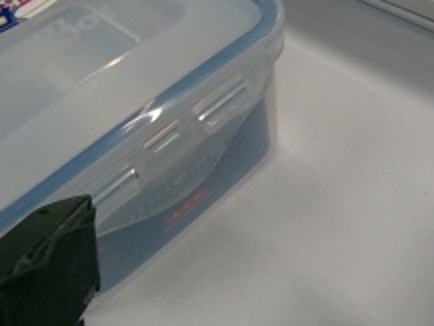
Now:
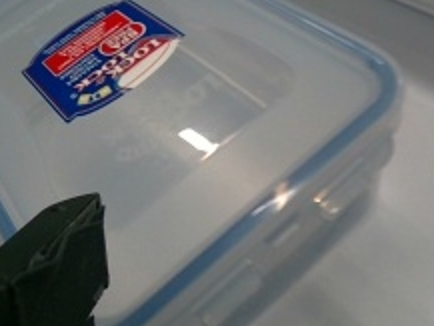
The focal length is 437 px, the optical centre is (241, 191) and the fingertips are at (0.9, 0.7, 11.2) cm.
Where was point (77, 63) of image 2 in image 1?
out of view
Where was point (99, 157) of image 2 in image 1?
out of view
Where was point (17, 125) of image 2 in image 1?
out of view
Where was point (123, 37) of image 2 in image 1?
out of view
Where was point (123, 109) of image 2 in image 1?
[15, 37]
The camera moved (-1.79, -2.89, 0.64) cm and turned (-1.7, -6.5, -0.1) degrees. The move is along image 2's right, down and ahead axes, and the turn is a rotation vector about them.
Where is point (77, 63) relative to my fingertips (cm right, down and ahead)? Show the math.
In image 1: out of view, so can't triangulate
Depth by eye: about 15.8 cm
Right of the camera = (x - centre x) * depth / focal length = (77 - 241) * 15.8 / 437 = -5.9 cm
Down from the camera = (y - centre y) * depth / focal length = (63 - 191) * 15.8 / 437 = -4.6 cm
From the fingertips = (right, down, depth) - fingertips = (-5.9, -4.6, 15.8) - (0.9, 0.7, 11.2) = (-6.8, -5.3, 4.6) cm
Would closing now pinch that exact spot? no
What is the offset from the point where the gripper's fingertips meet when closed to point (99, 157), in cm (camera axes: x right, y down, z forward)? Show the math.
In image 1: out of view, so can't triangulate
Depth by eye: about 13.6 cm
Right of the camera = (x - centre x) * depth / focal length = (99 - 241) * 13.6 / 437 = -4.4 cm
Down from the camera = (y - centre y) * depth / focal length = (157 - 191) * 13.6 / 437 = -1.1 cm
From the fingertips = (right, down, depth) - fingertips = (-4.4, -1.1, 13.6) - (0.9, 0.7, 11.2) = (-5.3, -1.8, 2.4) cm
Would closing now pinch that exact spot? no
